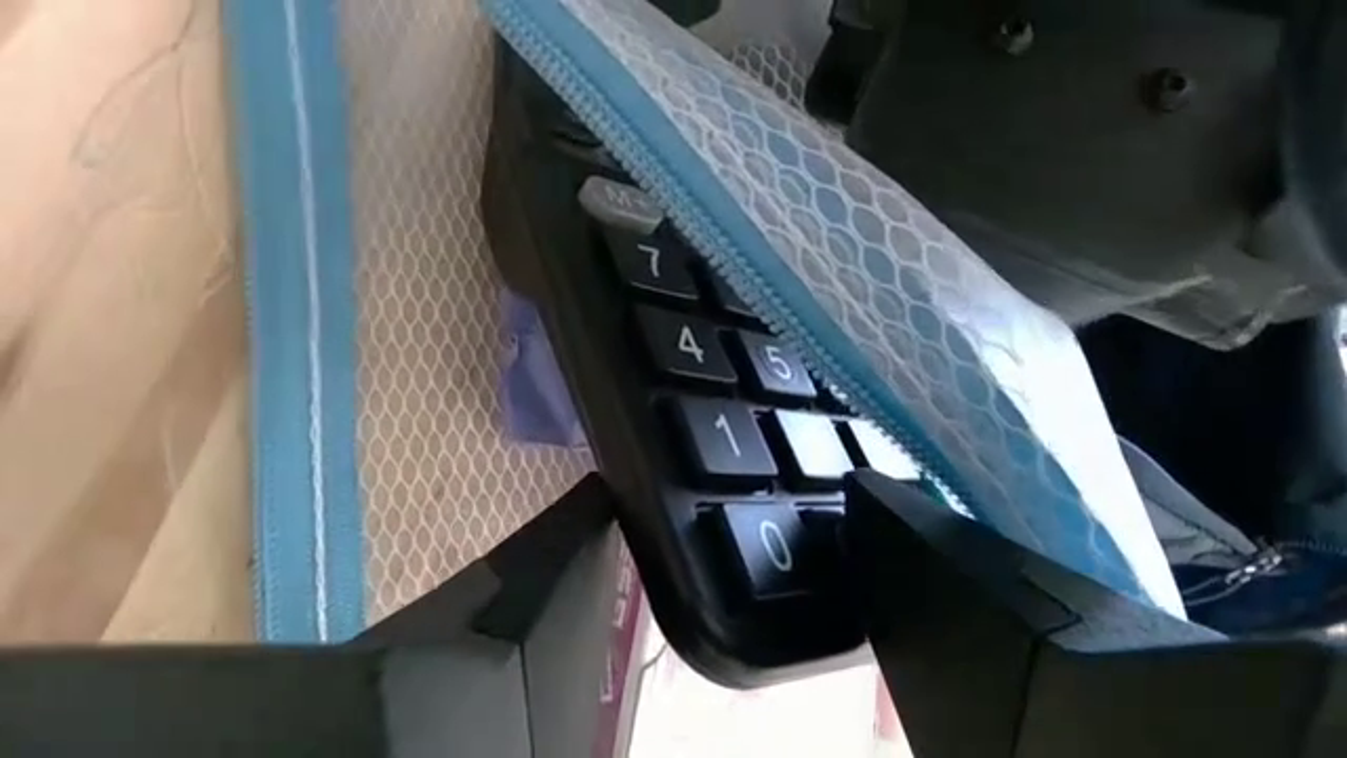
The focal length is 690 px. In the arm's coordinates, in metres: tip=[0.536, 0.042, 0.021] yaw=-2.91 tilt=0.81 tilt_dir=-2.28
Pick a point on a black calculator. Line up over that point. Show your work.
Black calculator: pixel (716, 401)
Going straight down, the gripper lands at: (740, 497)
Gap right in the image ≈ -0.009 m
Gap up in the image ≈ 0.015 m
Image right, in the arm's axes = (cos(yaw), sin(yaw)) = (cos(-2.91), sin(-2.91)) = (-0.973, -0.230)
Image up, in the arm's axes = (-sin(yaw), cos(yaw)) = (0.230, -0.973)
Move = gap right × image right + gap up × image up = -0.009 × (-0.973, -0.230) + 0.015 × (0.230, -0.973) = (0.012, -0.013) m
New position = tip + move = (0.536, 0.042) + (0.012, -0.013) = (0.548, 0.029) m
Length of the move = √(0.012² + (-0.013)²) = 0.018 m
Lined up to begin with (within 0.02 m)? 0.018 < 0.02, so yes
